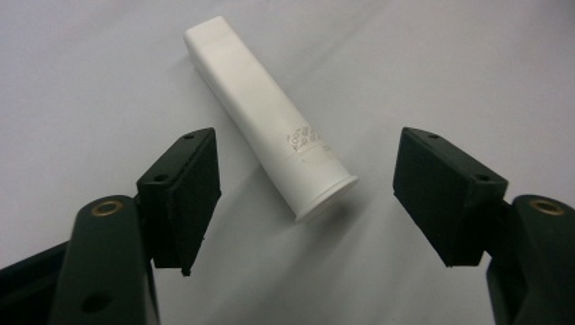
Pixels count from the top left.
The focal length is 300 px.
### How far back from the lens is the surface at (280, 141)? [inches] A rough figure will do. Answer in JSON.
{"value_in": 4}

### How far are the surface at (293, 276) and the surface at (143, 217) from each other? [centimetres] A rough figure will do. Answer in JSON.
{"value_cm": 6}

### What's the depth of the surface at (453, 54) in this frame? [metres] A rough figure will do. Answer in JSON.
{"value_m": 0.15}

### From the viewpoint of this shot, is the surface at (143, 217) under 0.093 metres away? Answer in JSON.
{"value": true}

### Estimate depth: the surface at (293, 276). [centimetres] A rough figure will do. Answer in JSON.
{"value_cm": 11}

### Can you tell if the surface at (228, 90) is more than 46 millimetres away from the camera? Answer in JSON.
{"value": true}

